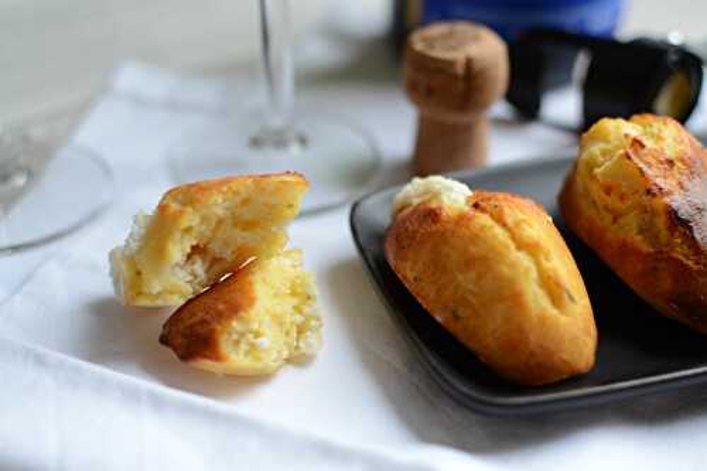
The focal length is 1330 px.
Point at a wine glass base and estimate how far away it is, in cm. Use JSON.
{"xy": [301, 153], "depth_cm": 44.6}
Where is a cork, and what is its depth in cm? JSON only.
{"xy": [453, 92], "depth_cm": 40.0}
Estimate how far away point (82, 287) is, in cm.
36.6
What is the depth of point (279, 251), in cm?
35.2
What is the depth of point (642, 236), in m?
0.344
